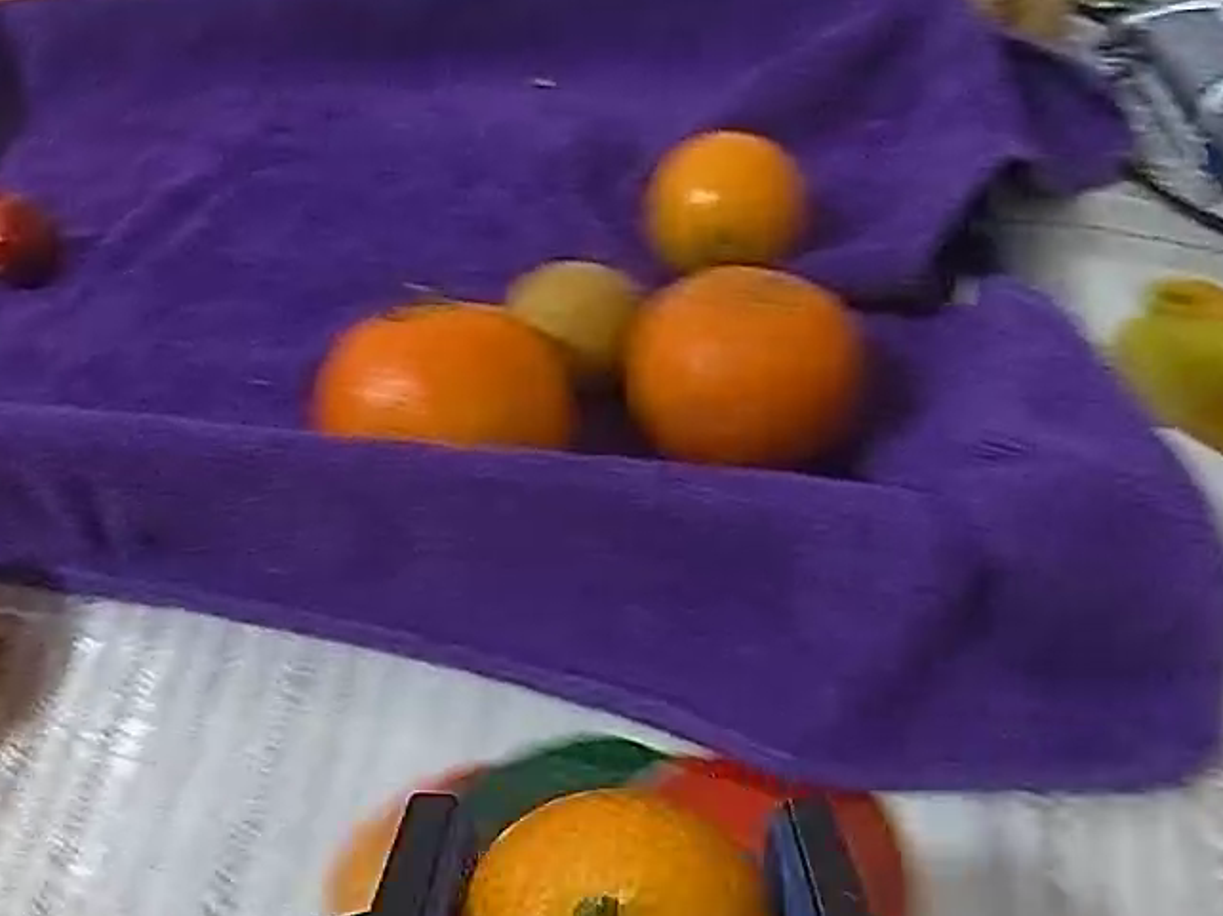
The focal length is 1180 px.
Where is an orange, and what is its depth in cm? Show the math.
Position in the image: (740, 358)
Opposite edges: (625, 365), (863, 365)
Apparent span = 863 − 625 = 238 px
True span ≈ 4.1 cm
Distance = focal length × true span ÷ apparent span = 1180 × 4.1 ÷ 238 = 20.3 cm
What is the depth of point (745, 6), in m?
0.299
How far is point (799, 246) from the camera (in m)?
0.244
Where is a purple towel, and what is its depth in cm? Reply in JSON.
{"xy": [263, 160], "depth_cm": 30.2}
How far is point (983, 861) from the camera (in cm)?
16.0
